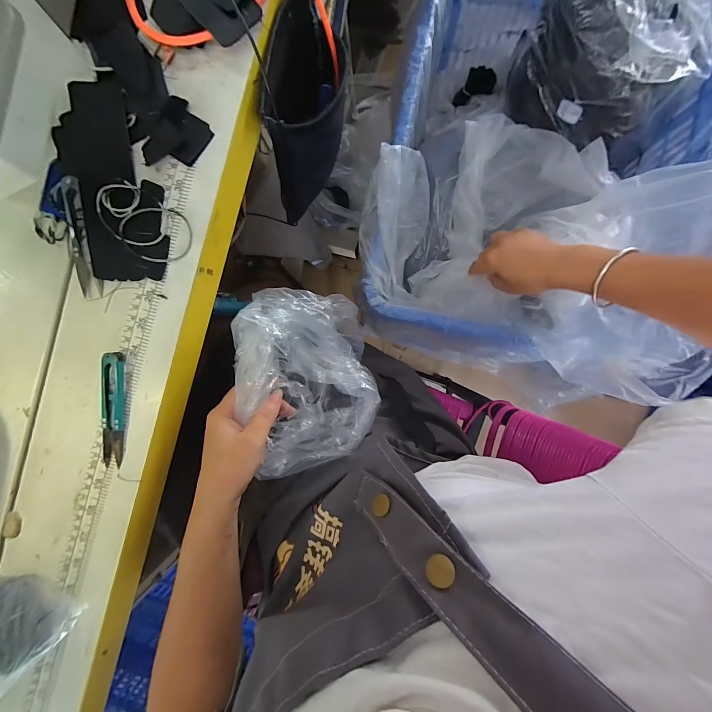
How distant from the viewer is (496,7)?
53.7cm

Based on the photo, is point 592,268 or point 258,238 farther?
point 258,238

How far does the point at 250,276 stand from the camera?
0.867 m

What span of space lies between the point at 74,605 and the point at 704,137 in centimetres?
88.4

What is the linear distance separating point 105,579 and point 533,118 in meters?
0.803

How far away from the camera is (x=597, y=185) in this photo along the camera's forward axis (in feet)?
1.368

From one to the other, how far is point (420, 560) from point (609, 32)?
0.554 meters

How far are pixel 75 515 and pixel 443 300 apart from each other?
50.0cm

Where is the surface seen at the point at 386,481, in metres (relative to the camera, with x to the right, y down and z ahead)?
(0.022, 0.091, 0.228)

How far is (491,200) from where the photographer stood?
1.650 ft

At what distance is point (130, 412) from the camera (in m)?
0.281

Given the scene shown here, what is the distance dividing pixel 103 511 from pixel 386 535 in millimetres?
264

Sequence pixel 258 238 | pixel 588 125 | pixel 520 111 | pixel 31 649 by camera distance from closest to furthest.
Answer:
1. pixel 31 649
2. pixel 588 125
3. pixel 520 111
4. pixel 258 238

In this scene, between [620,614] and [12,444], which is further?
[12,444]

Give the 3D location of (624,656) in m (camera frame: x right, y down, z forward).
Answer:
(0.102, 0.114, 0.122)

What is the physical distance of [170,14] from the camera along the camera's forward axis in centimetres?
26.4

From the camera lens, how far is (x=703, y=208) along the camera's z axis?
0.290 meters

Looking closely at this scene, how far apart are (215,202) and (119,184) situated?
86 mm

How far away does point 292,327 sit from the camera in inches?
11.95

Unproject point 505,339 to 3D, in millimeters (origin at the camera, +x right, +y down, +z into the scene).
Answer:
(203, -22, 430)

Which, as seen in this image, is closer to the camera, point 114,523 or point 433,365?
point 114,523

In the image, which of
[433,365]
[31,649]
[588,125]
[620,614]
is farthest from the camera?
[433,365]

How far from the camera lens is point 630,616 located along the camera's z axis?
12.9 cm
